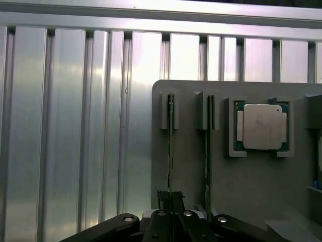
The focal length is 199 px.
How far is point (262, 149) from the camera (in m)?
0.188
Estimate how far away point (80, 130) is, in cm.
20.1
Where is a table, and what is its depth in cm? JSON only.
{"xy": [76, 150], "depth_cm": 20.0}
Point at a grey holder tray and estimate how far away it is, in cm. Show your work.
Pixel: (189, 166)
Edge pixels: (152, 152), (316, 156)
Span in pixels = √((316 - 152)² + (156 - 152)²) = 164 px
Physical span ≈ 16.9 cm
Depth = focal length · physical span / span in pixels = 199 · 16.9 / 164 = 20.5 cm
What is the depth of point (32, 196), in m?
0.196
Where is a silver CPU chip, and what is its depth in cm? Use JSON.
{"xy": [262, 126], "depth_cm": 18.7}
